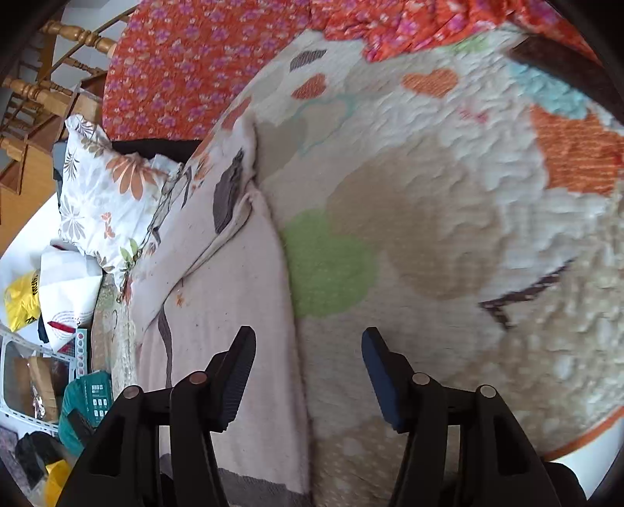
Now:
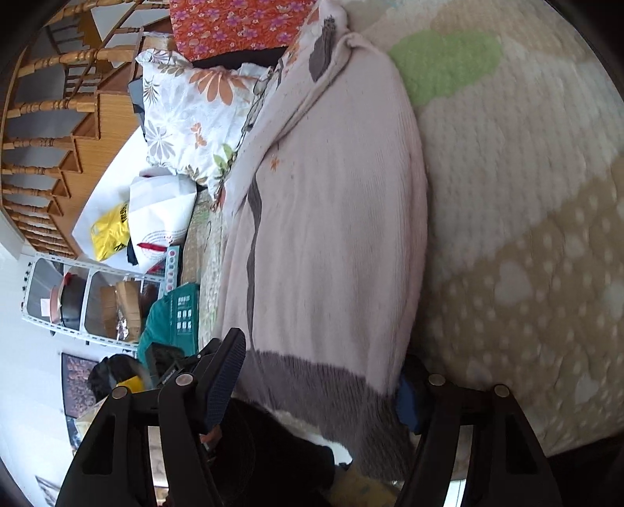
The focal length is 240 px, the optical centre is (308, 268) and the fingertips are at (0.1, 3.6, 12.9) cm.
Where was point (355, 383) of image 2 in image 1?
[276, 487]
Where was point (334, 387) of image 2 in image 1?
[258, 489]
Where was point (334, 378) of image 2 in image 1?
[257, 484]
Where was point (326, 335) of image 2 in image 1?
[245, 461]
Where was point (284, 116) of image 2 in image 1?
[188, 255]
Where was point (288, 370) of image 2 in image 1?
[221, 477]
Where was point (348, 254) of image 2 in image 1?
[251, 420]
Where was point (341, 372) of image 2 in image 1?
[261, 481]
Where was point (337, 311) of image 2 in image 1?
[249, 451]
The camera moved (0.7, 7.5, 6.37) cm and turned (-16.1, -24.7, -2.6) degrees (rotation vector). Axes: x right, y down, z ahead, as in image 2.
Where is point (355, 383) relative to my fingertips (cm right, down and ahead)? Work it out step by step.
Match in image 1: (276, 487)
Lens distortion: too large to triangulate
Depth by eye ≈ 11.5 cm
Right of the camera ≈ 2.5 cm
Down from the camera ≈ 6.1 cm
Offset = (right, down, depth) - fingertips = (2.5, 6.1, 11.5) - (0.1, 3.6, 12.9) = (2.4, 2.5, -1.4) cm
Would the fingertips close on that exact spot? no
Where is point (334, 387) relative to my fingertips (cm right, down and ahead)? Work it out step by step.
Match in image 1: (258, 489)
Lens distortion: too large to triangulate
Depth by eye ≈ 13.0 cm
Right of the camera ≈ 1.6 cm
Down from the camera ≈ 7.1 cm
Offset = (right, down, depth) - fingertips = (1.6, 7.1, 13.0) - (0.1, 3.6, 12.9) = (1.5, 3.5, 0.1) cm
Would the fingertips close on that exact spot? no
